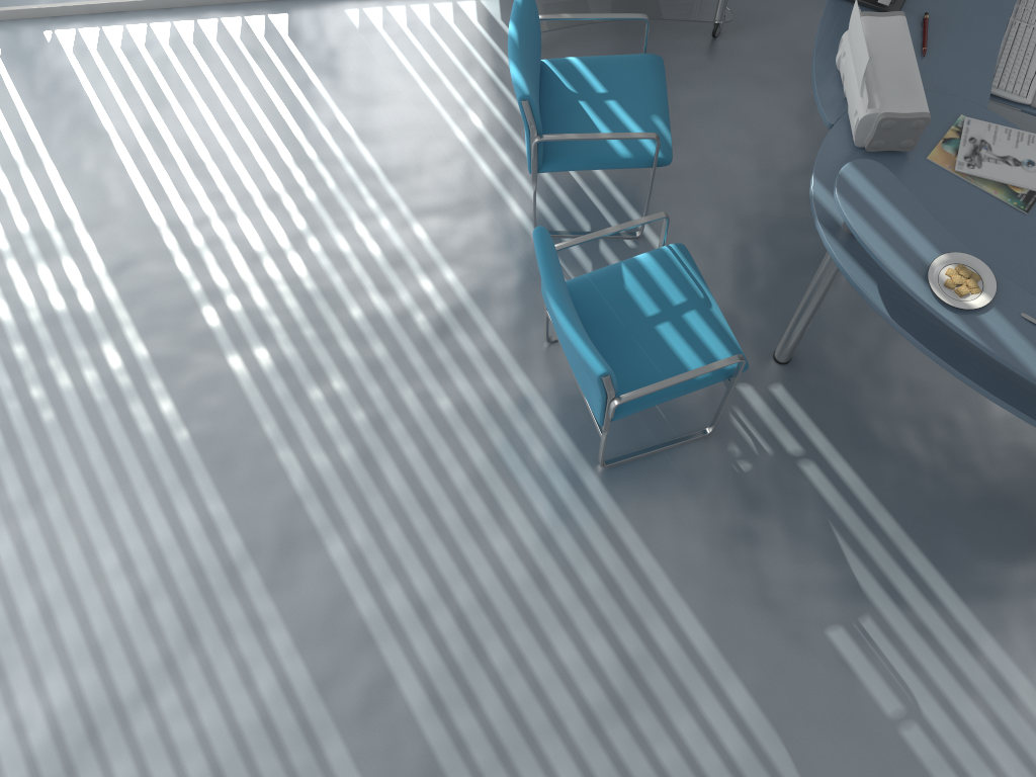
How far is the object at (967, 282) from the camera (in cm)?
214.5
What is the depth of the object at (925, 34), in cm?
267.6
